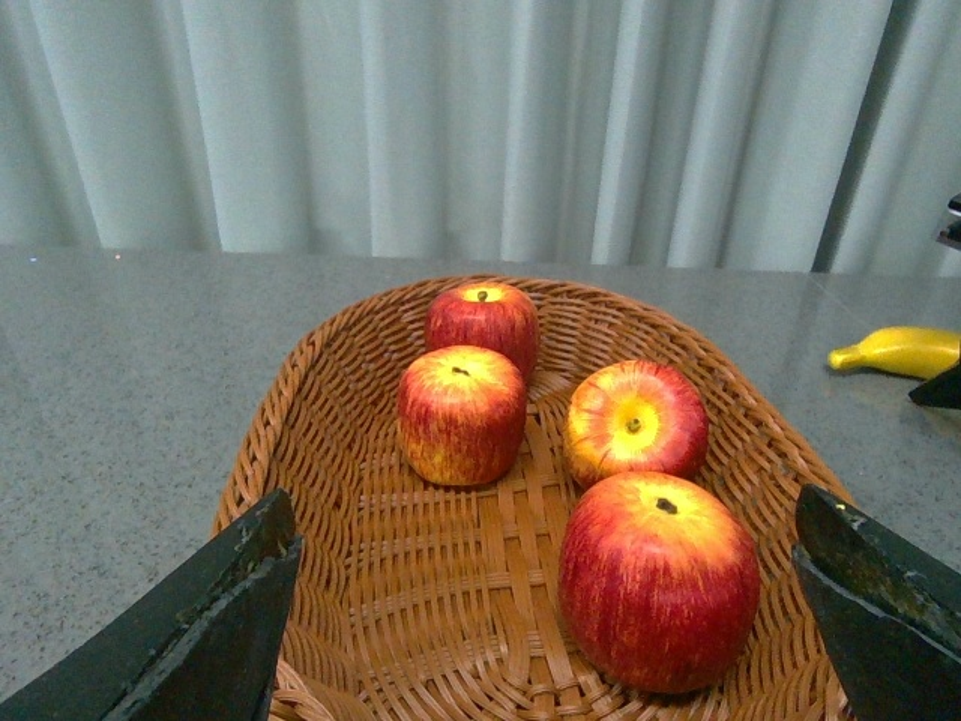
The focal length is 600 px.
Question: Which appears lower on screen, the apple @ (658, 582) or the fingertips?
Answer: In the image, the apple @ (658, 582) appears lower than the fingertips.

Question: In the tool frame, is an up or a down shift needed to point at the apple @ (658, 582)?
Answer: Move the gripper down.

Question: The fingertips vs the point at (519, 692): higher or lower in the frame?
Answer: In the frame, the fingertips appear higher than the point at (519, 692).

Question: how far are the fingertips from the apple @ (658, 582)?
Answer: 107 mm.

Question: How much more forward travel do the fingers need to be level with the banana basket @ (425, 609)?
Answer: Roughly 85 mm ahead of the tips.

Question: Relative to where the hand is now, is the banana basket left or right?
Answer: Going by the photo, left.

